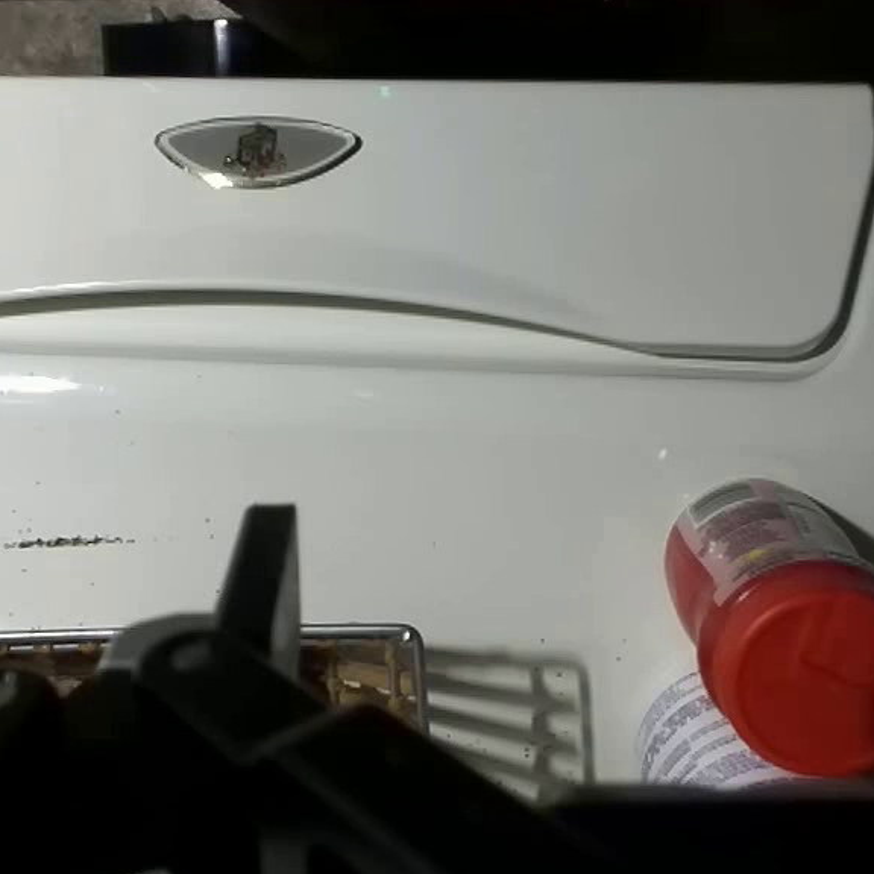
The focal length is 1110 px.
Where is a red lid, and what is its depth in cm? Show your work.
Position in the image: (820, 698)
Edges: (764, 575), (856, 775)
Span in pixels = √((856 - 764)² + (775 - 575)²) = 220 px
Actual span ≈ 7.2 cm
Distance from the camera = focal length × actual span / span in pixels = 1110 × 7.2 / 220 = 36.3 cm
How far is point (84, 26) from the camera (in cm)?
119.5
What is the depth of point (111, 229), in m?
0.514
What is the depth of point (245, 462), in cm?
51.6
